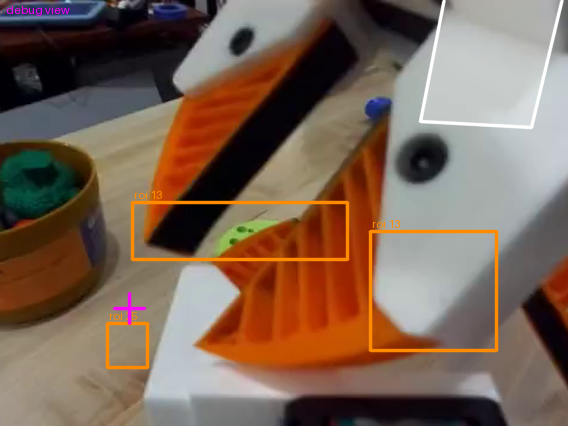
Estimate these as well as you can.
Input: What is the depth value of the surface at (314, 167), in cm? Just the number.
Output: 55.5
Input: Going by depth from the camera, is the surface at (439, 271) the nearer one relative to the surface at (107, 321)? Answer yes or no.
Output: yes
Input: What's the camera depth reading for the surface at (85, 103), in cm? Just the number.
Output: 148.4
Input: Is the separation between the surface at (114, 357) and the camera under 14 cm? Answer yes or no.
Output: no
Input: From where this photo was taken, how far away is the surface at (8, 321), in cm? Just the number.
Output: 34.0
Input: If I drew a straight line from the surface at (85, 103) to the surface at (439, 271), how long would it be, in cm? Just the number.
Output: 161.6
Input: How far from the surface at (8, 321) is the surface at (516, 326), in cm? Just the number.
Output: 41.5
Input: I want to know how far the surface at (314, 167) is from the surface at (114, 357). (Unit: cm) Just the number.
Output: 32.9
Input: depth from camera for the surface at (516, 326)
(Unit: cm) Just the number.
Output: 36.3
